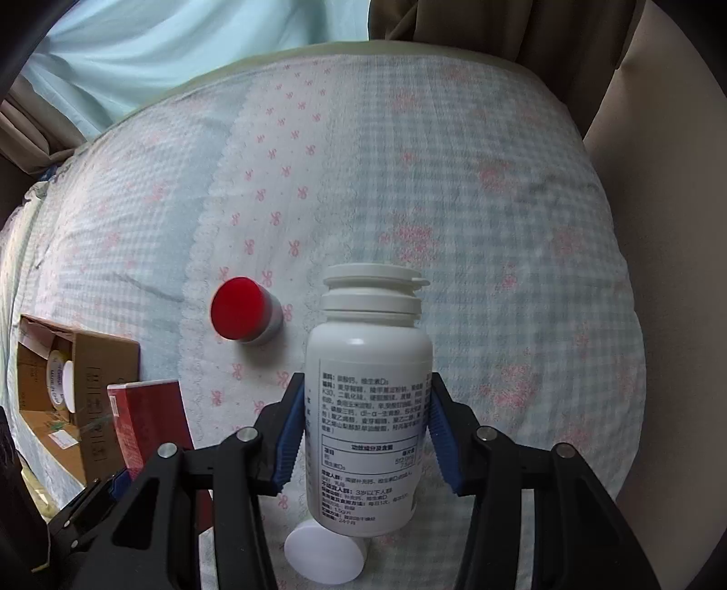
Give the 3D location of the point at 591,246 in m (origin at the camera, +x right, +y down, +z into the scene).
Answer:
(0.257, -0.073, 0.231)

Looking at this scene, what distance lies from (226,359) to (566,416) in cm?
33.2

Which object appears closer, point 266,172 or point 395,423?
point 395,423

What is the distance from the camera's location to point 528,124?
10.29 inches

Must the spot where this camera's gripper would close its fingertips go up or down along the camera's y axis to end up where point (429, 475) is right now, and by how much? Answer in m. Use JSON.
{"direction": "down", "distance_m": 0.106}

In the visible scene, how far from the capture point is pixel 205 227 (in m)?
0.271

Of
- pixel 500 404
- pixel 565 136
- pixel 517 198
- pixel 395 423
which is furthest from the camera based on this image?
pixel 565 136

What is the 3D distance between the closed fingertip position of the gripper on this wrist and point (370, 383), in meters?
0.047

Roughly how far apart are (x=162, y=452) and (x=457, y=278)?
23.6 centimetres

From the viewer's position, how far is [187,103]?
335mm

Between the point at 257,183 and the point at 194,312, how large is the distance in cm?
15.9

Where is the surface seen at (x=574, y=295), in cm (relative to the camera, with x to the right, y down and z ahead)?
(20.9, -1.5, 21.9)

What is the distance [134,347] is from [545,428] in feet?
1.479

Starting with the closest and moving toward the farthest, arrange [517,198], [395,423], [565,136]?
[395,423] → [517,198] → [565,136]

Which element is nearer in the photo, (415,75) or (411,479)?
(411,479)

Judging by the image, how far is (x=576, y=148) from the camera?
0.859ft

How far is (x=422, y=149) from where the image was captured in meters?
0.262

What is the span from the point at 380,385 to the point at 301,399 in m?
0.036

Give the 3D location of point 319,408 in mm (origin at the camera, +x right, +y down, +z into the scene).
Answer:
(-15, 33, 90)

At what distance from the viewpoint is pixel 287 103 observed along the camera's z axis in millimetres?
298

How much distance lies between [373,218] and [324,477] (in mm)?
223

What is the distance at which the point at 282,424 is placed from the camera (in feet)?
0.270

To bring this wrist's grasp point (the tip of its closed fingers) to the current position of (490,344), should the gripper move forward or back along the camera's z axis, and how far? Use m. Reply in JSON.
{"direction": "forward", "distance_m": 0.090}

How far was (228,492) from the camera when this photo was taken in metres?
0.051

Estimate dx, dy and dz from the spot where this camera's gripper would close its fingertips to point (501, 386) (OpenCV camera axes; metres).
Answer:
(0.116, 0.028, 0.082)

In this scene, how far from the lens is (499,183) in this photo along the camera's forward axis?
0.809ft

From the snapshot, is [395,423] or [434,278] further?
[434,278]
